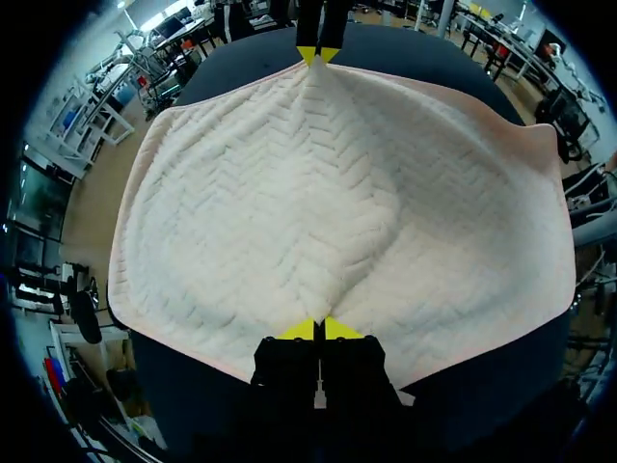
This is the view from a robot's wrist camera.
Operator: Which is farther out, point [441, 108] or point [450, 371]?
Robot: point [441, 108]
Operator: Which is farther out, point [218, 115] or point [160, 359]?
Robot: point [218, 115]
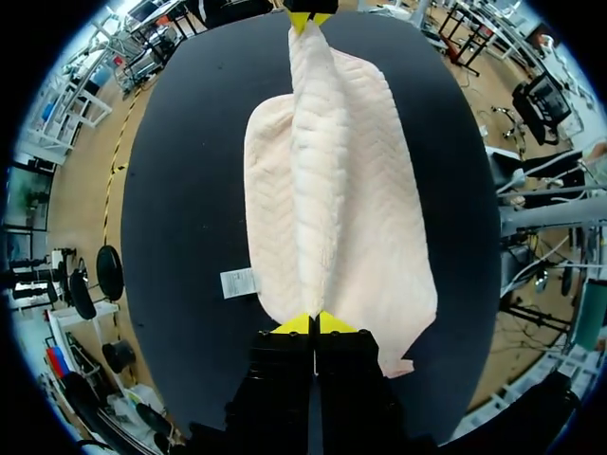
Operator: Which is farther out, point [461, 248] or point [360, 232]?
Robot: point [461, 248]
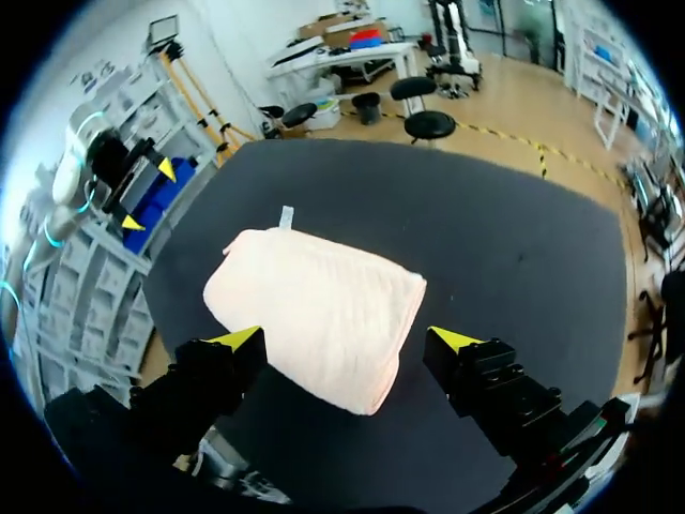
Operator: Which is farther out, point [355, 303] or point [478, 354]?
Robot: point [355, 303]
